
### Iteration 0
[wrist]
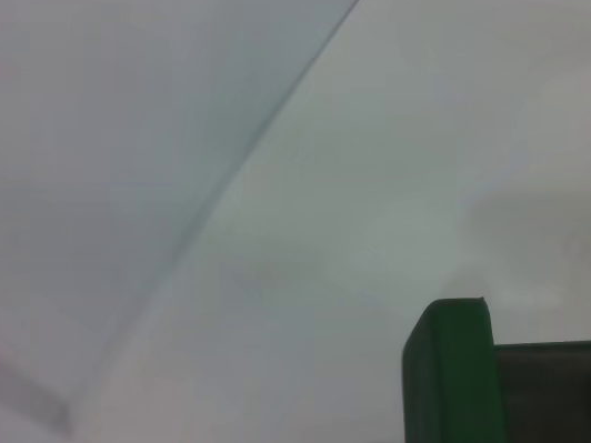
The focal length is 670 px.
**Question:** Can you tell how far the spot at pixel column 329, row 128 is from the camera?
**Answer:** ~51.5 centimetres


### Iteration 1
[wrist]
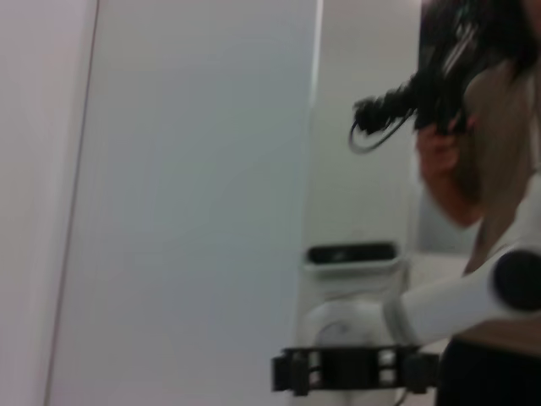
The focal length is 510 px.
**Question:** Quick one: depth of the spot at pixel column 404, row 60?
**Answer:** ~194.1 centimetres

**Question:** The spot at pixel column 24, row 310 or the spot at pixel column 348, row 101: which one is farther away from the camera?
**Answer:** the spot at pixel column 348, row 101

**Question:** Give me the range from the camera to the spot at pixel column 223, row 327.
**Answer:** ~80.8 centimetres

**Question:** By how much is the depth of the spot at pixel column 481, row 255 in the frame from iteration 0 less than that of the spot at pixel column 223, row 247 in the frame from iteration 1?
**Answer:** 41.2 centimetres

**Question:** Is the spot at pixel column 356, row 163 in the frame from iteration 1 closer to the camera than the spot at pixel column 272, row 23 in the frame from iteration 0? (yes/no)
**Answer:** no

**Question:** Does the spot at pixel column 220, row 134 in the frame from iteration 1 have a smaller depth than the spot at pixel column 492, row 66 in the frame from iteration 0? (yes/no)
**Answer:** no

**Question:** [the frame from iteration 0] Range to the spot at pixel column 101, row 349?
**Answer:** ~44.4 centimetres

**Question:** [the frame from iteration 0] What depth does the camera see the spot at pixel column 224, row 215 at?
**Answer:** ~47.9 centimetres

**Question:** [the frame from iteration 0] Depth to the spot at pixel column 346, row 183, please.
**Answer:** ~48.2 centimetres

